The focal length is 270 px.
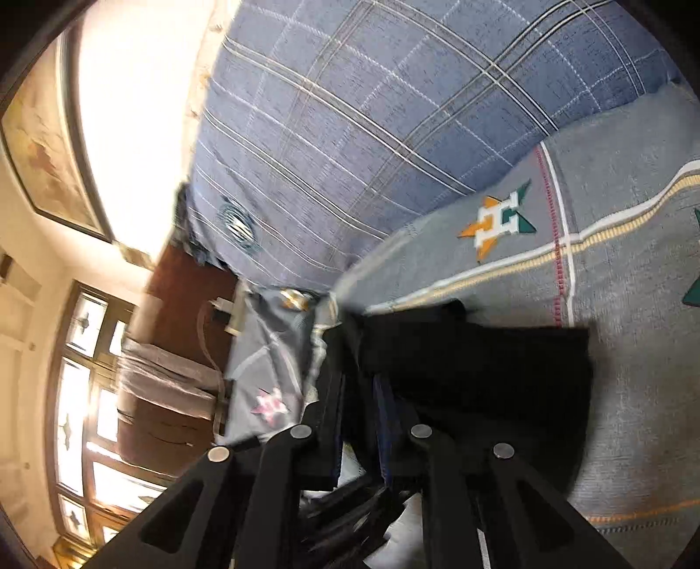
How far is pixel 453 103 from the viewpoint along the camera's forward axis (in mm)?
209

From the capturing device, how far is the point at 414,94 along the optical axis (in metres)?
0.217

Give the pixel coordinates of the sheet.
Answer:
(635,350)

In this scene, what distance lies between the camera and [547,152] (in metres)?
0.196

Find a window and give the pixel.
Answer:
(88, 416)

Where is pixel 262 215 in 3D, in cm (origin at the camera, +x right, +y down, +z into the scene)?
(-17.9, -18.0, 48.4)

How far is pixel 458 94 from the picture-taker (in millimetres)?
196

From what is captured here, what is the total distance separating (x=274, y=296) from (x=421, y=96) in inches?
22.64

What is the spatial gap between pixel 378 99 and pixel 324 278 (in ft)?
1.262

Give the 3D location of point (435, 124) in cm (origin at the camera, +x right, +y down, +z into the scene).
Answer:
(9.0, -20.1, 23.8)

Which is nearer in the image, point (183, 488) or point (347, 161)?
point (183, 488)

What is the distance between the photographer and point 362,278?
0.473 m

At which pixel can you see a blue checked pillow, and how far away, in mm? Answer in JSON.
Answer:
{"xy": [372, 131], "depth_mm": 275}

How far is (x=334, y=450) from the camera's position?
0.239ft

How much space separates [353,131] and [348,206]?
0.124 metres

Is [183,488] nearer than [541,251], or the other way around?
[183,488]

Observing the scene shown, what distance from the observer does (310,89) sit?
25.3cm

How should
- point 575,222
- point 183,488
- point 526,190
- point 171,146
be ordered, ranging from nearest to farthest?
point 183,488 < point 575,222 < point 526,190 < point 171,146

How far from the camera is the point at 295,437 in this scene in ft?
0.239

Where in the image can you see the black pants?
[477,372]

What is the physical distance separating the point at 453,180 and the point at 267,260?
45.0cm
